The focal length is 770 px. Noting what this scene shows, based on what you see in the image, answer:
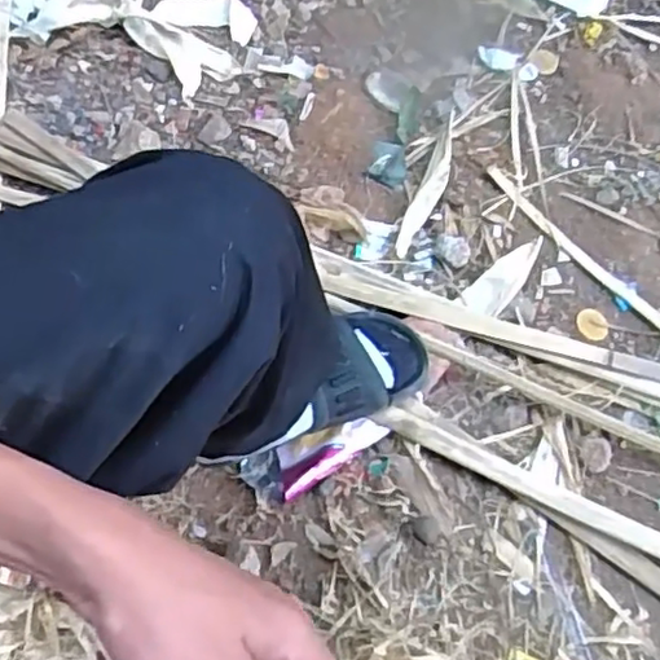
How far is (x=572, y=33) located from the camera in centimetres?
102.1

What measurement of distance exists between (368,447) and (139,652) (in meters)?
0.514

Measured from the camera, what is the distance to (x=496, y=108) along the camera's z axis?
0.970 meters

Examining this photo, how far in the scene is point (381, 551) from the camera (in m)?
0.765

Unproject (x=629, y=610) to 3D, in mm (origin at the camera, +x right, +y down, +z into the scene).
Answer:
(287, 268, 776)

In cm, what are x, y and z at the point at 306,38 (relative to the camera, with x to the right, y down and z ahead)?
(-3.1, -38.5, 99.6)

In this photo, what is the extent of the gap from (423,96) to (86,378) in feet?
2.397

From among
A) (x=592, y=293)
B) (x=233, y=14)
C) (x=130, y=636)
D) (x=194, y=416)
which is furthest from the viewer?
(x=233, y=14)

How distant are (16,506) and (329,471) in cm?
49.9

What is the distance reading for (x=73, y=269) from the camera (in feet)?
1.079

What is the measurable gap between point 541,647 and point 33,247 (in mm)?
632

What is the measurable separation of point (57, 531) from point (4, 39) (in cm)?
83.5

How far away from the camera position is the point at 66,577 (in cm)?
30.1

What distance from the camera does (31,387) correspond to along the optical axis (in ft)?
1.085

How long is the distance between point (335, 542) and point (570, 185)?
1.675 feet

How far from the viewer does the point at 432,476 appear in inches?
31.56

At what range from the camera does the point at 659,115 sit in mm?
976

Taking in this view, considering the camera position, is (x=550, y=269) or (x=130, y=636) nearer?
(x=130, y=636)

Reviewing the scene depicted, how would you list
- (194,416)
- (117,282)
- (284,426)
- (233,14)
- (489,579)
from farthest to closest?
(233,14) > (489,579) > (284,426) > (194,416) > (117,282)

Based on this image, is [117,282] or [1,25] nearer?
[117,282]

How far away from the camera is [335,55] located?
98.2 centimetres

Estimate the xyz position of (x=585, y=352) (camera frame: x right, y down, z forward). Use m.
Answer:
(0.271, 0.023, 0.838)

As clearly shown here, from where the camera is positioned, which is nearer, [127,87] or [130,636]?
[130,636]
